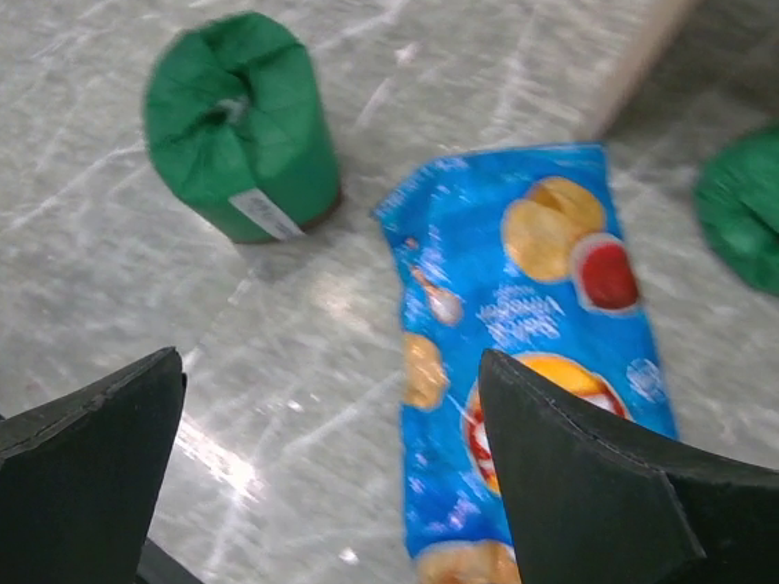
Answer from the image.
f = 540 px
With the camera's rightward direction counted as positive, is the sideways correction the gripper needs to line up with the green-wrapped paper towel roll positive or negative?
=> negative
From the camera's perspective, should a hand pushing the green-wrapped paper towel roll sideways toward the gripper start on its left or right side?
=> left
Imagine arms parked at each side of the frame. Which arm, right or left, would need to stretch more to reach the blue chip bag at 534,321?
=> left
